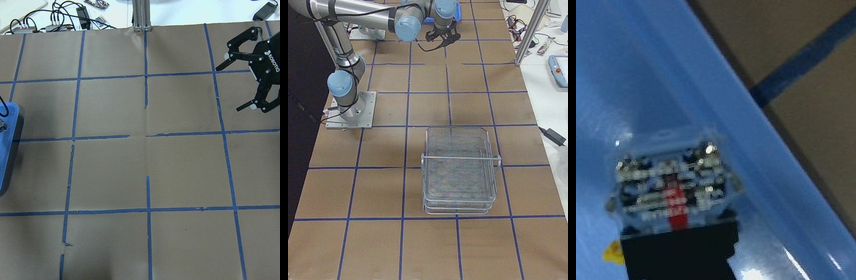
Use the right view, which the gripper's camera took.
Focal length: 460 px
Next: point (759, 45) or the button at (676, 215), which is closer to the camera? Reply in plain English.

Looking at point (759, 45) and the button at (676, 215), what sits nearer the lens is the button at (676, 215).

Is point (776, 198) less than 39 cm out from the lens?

yes

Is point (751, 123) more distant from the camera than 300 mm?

no

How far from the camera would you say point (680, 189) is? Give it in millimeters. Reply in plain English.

Point (680, 189) is at a depth of 119 mm.

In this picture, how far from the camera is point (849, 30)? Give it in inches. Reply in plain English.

The camera sees point (849, 30) at a depth of 8 in.

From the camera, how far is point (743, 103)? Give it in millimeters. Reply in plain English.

The camera sees point (743, 103) at a depth of 183 mm.

